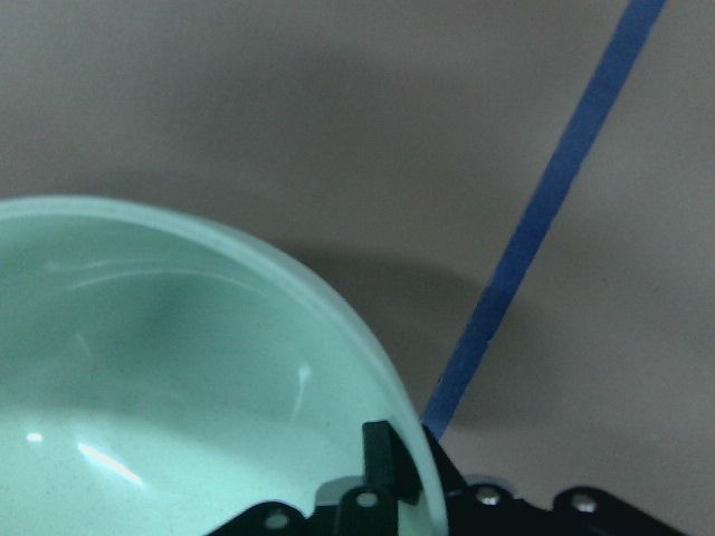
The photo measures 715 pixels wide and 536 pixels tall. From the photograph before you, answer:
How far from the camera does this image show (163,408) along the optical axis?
0.572ft

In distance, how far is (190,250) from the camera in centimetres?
16.0

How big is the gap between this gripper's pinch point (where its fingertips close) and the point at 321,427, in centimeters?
2.8

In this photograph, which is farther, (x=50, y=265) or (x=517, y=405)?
(x=517, y=405)

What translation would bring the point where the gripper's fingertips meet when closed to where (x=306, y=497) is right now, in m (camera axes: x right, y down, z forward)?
(-0.030, 0.019, 0.013)

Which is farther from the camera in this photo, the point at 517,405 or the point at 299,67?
the point at 517,405

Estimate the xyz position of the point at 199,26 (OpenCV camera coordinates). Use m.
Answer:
(-0.049, -0.075, 0.158)

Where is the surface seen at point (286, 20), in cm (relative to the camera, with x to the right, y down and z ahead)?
(-2.2, -7.5, 15.6)

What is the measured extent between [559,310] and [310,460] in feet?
0.32

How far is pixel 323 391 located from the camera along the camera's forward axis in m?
0.17

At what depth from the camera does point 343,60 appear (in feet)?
0.52

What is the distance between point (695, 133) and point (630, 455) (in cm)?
11.0

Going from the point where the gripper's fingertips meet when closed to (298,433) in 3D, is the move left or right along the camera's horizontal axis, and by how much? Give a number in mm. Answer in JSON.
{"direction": "left", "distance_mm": 33}

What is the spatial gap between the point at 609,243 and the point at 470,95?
6.5cm

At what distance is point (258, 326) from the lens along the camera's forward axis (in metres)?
0.17

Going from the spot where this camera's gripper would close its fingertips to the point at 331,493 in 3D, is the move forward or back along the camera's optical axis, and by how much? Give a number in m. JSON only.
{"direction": "back", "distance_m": 0.041}

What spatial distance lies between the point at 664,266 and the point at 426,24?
10.8 cm

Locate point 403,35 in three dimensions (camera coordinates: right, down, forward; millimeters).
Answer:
(13, -71, 156)

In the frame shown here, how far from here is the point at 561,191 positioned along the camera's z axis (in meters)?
0.16

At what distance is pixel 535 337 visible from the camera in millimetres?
175

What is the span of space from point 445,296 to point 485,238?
0.076ft

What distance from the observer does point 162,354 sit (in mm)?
172

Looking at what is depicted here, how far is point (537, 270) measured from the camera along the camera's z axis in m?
0.17

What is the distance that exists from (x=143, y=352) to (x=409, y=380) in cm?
9.0
